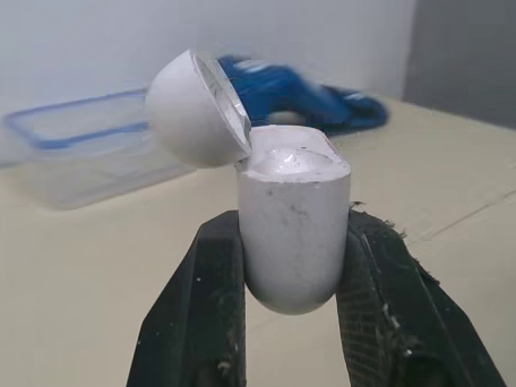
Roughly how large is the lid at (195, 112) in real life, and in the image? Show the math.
True size ~ 2.1 cm
Opposite edges: (170, 63), (222, 166)
Size in pixels = sqrt((222 - 170)**2 + (166 - 63)**2) = 115 px
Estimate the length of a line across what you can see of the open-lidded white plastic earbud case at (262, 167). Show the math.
True size ~ 5.0 cm
Opposite edges: (193, 51), (335, 288)
Size in pixels = sqrt((335 - 193)**2 + (288 - 51)**2) = 276 px
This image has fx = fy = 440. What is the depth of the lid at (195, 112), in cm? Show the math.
Distance from the camera = focal length * true size / size in pixels = 440 * 2.1 / 115 = 8.0 cm
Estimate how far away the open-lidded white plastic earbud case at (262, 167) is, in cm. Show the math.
Distance from the camera = focal length * true size / size in pixels = 440 * 5.0 / 276 = 8.0 cm
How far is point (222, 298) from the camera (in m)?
0.067
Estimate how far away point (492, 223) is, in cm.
41.3
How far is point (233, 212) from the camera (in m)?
0.092
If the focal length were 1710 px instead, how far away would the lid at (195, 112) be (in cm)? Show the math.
Distance from the camera = focal length * true size / size in pixels = 1710 * 2.1 / 115 = 31.2 cm
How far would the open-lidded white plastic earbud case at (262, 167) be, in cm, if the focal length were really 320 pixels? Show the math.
Distance from the camera = focal length * true size / size in pixels = 320 * 5.0 / 276 = 5.8 cm
